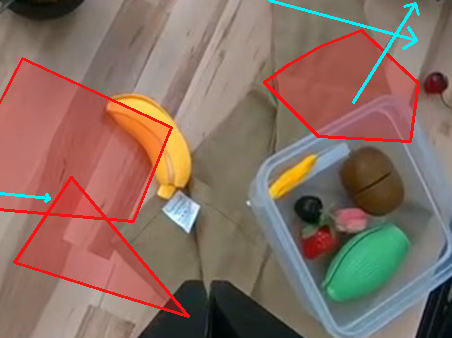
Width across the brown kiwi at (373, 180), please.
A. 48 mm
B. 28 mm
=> A
